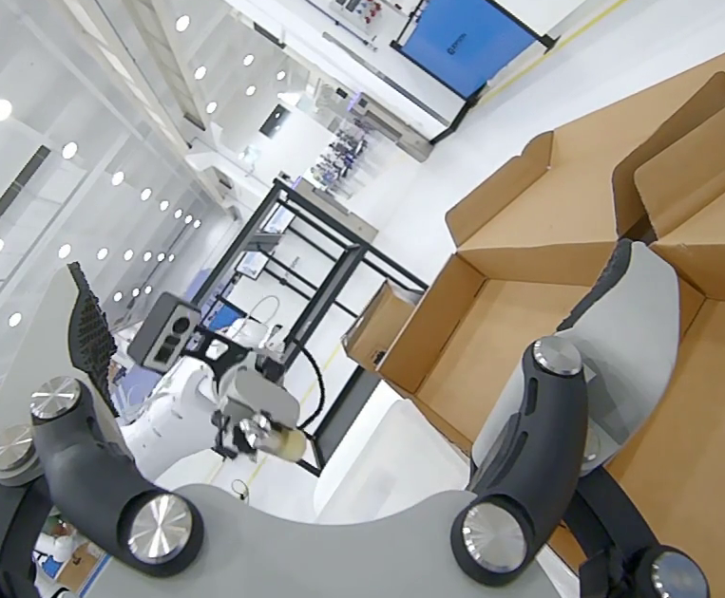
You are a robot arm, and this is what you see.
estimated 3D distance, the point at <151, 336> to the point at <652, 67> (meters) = 2.495
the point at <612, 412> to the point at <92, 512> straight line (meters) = 0.085
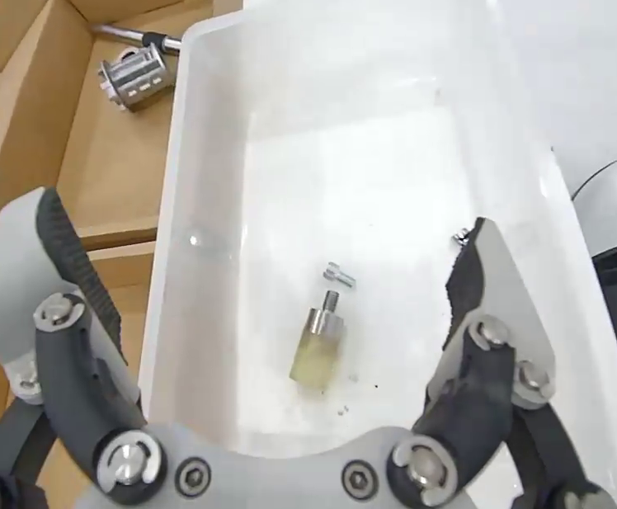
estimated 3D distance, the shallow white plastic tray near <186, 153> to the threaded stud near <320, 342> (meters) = 0.146
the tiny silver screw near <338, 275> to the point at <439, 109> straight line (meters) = 0.151
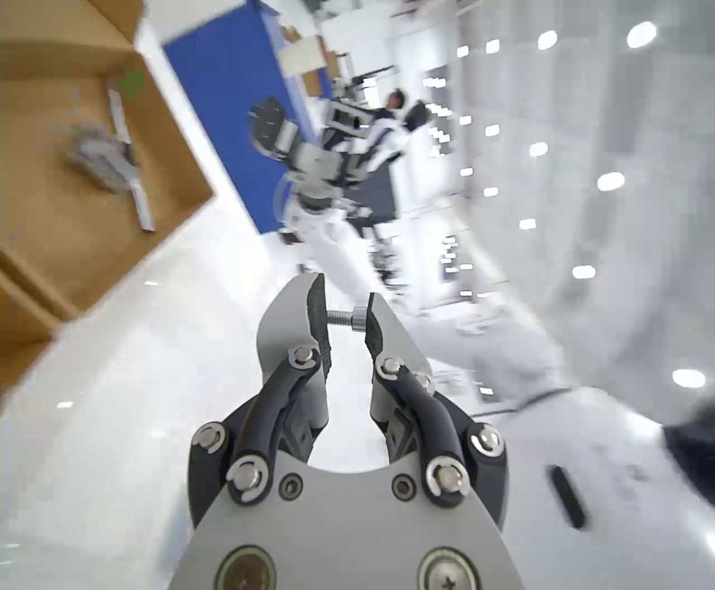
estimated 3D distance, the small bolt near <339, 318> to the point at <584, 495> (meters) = 0.362
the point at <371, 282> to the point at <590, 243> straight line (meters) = 5.397
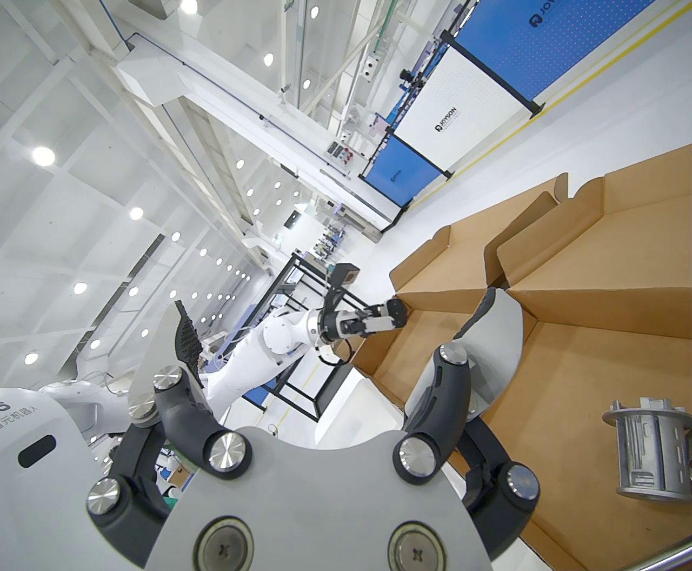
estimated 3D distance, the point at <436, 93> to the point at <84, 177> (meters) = 4.036
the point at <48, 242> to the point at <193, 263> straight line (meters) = 2.566
